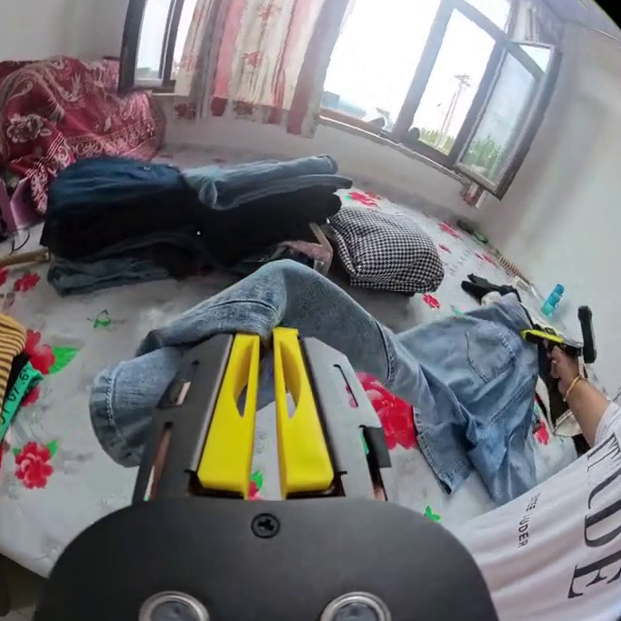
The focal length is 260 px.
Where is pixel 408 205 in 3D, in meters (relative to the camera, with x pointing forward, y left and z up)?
(1.799, -0.754, 0.783)

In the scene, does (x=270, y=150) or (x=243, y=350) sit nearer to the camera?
(x=243, y=350)

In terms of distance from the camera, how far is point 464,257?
1.467 meters

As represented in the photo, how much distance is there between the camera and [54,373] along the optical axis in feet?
0.996

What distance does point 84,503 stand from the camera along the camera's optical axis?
201 millimetres

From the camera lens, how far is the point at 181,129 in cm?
125.7

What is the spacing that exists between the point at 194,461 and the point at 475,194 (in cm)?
253.0

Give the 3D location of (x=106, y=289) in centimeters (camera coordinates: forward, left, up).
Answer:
(47.7, 47.4, 5.8)

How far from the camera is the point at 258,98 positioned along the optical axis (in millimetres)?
1239

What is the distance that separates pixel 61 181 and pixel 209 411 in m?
0.734

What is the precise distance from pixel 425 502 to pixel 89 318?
777mm

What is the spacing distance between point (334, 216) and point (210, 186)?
0.428 m

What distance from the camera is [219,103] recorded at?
47.43 inches

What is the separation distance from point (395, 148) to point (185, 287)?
5.697 ft

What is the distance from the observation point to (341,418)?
78mm

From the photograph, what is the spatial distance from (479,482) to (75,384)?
0.860 metres

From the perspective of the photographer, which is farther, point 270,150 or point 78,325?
point 270,150

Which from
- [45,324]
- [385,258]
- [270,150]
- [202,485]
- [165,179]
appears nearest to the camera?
[202,485]

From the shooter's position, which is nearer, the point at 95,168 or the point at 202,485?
the point at 202,485

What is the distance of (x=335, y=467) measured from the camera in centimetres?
6.3

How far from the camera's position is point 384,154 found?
5.210ft

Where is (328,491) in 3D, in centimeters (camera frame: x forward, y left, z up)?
(6.0, -0.7, -4.9)

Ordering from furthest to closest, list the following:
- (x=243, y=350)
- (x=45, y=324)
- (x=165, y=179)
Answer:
(x=165, y=179)
(x=45, y=324)
(x=243, y=350)
